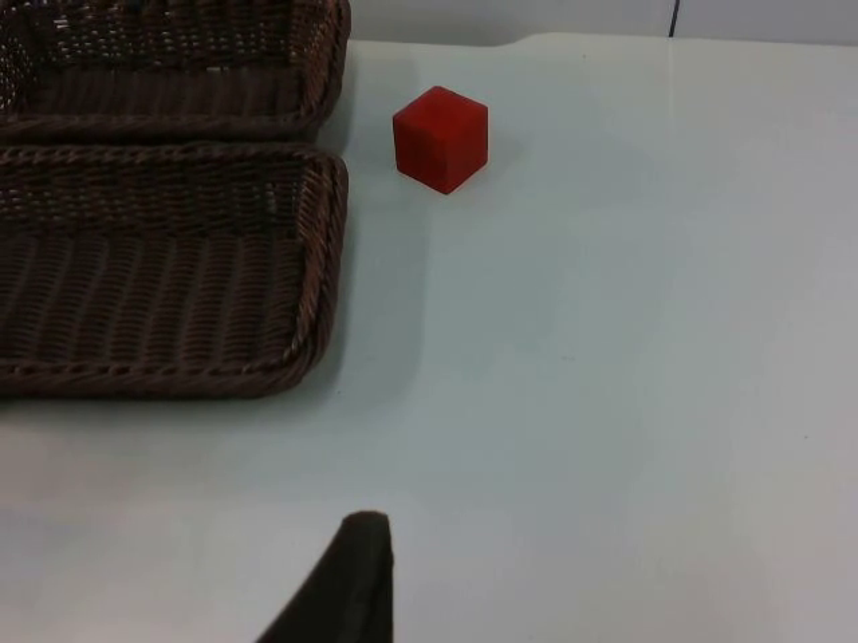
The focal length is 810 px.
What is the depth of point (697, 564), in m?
0.406
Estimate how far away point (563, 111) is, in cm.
65.3
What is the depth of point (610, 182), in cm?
59.6
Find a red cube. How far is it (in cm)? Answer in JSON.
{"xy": [440, 137], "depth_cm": 55.9}
